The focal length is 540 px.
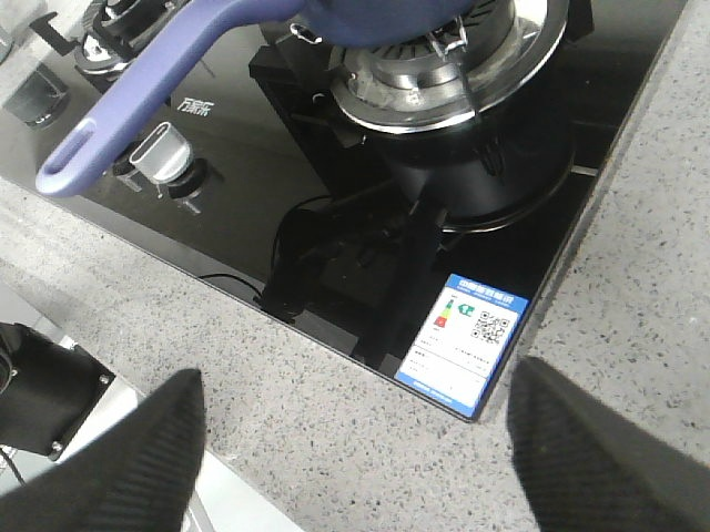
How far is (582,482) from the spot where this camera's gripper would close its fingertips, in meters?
0.047

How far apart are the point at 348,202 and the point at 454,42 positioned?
12.1 cm

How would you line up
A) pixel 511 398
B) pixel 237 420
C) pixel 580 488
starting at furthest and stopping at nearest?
pixel 237 420 → pixel 511 398 → pixel 580 488

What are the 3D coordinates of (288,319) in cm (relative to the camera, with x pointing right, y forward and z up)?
(-4.5, 34.5, -4.2)

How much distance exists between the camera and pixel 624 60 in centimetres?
33.8

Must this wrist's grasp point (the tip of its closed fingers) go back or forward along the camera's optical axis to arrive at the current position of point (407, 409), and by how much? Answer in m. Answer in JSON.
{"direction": "forward", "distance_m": 0.166}

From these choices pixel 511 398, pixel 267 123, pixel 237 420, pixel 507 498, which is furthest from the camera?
pixel 267 123

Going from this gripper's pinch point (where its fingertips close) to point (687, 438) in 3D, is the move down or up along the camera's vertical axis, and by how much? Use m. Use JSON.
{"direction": "down", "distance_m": 0.045}

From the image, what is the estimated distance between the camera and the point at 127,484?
0.079 metres

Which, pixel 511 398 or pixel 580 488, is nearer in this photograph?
pixel 580 488

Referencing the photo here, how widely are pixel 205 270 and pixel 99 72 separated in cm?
38.4

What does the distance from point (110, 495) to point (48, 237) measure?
51.1 cm

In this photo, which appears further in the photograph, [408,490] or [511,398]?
[408,490]

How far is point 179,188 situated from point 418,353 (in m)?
0.269

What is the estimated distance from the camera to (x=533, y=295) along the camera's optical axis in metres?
0.284

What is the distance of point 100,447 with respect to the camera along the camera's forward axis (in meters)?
0.082

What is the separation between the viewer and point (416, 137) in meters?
0.377

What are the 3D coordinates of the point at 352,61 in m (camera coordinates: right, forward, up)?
(-0.005, 0.419, 0.148)

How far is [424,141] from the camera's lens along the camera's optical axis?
373 millimetres

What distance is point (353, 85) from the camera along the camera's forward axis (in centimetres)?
41.4

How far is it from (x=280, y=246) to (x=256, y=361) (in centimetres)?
8.4

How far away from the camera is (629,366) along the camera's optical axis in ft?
0.828

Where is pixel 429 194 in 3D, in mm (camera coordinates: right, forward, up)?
(45, 348, 38)

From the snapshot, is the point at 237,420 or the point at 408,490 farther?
the point at 237,420

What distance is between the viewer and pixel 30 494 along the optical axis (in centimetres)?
7.0

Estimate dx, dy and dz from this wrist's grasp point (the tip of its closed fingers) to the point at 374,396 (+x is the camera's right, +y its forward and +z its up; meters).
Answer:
(0.008, 0.178, -0.045)

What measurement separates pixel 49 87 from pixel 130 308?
427mm
